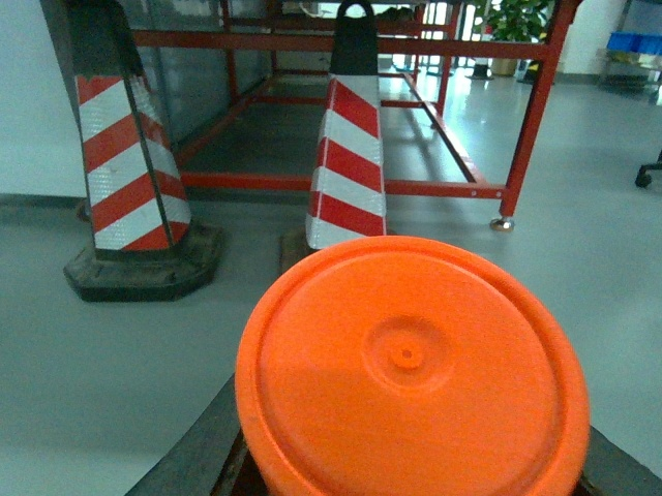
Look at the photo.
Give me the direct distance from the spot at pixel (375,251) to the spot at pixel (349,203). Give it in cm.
My estimate is 97.0 centimeters.
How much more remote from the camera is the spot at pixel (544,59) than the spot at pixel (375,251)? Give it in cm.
Around 105.2 centimeters, I think.
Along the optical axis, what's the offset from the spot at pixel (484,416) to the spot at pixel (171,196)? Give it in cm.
Depth difference is 98.6 centimeters.
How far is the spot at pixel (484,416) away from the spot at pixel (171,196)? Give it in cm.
The distance is about 109.4 centimeters.
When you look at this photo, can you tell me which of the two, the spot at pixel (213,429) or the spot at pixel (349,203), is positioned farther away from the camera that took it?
The spot at pixel (349,203) is further.
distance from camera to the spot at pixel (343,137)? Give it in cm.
That's 96.3 centimeters.
